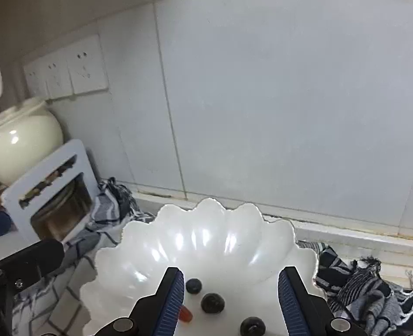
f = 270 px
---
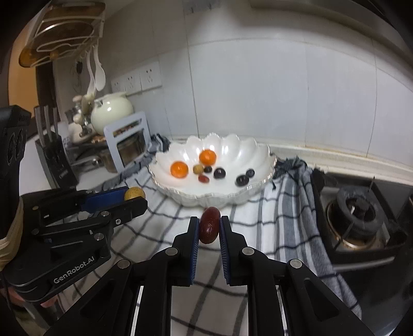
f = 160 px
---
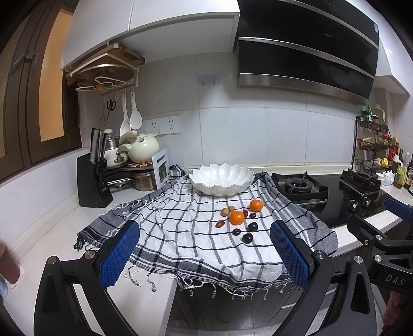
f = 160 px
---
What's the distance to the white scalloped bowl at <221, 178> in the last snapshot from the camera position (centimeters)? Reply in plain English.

The distance from the camera to the white scalloped bowl at <221, 178> in the last snapshot is 77.2 centimeters.

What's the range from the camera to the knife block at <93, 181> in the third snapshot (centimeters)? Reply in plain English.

The knife block at <93, 181> in the third snapshot appears at a camera distance of 52.1 centimeters.

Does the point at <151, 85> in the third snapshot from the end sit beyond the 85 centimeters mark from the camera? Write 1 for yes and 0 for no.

0

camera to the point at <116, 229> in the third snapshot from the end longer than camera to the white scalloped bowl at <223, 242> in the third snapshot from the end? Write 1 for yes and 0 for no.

1

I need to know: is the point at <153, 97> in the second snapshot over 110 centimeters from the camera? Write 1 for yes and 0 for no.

0

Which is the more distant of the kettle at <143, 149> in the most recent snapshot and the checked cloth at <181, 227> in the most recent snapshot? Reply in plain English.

Between the kettle at <143, 149> in the most recent snapshot and the checked cloth at <181, 227> in the most recent snapshot, the object deeper in the scene is the kettle.

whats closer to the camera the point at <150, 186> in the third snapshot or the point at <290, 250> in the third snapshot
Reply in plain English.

Weighing the point at <150, 186> in the third snapshot against the point at <290, 250> in the third snapshot for camera distance, the nearer is the point at <290, 250> in the third snapshot.

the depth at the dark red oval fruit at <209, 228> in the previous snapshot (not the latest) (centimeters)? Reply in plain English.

The distance from the camera to the dark red oval fruit at <209, 228> in the previous snapshot (not the latest) is 11.6 centimeters.

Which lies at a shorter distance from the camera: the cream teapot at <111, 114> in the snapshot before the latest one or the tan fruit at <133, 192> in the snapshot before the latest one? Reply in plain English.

In the depth comparison of the cream teapot at <111, 114> in the snapshot before the latest one and the tan fruit at <133, 192> in the snapshot before the latest one, the closer one is the tan fruit.

